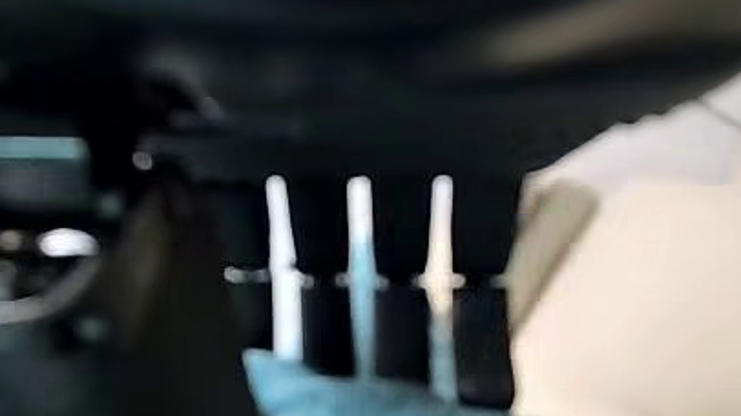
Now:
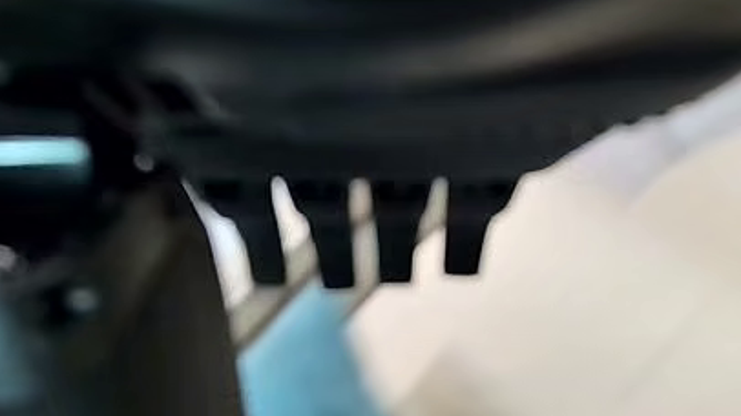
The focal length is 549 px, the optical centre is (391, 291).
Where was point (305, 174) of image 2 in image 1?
on the gripper
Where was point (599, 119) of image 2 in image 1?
on the gripper
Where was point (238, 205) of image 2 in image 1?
on the gripper
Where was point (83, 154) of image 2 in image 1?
on the gripper
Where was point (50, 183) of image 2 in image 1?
on the gripper
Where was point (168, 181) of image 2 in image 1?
on the gripper
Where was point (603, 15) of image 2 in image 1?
on the gripper
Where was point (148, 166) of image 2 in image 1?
on the gripper
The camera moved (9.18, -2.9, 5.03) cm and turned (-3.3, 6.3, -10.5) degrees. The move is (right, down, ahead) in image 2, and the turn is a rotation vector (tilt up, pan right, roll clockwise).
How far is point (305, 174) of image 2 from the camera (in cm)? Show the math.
In image 1: it moves with the camera, so can't triangulate
Depth: about 8.2 cm
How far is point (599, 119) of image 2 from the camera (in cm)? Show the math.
In image 1: it moves with the camera, so can't triangulate
Depth: about 6.6 cm
